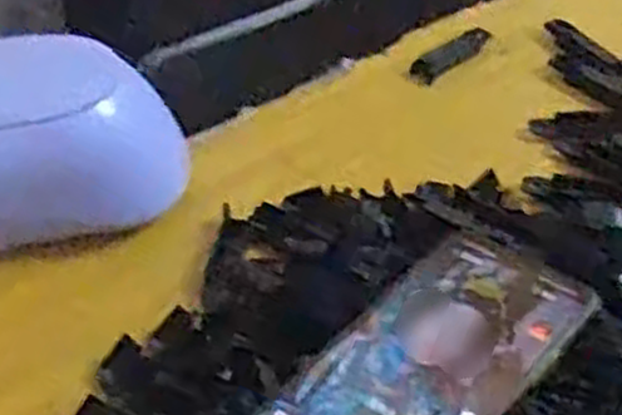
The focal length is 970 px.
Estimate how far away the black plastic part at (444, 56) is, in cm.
60.3
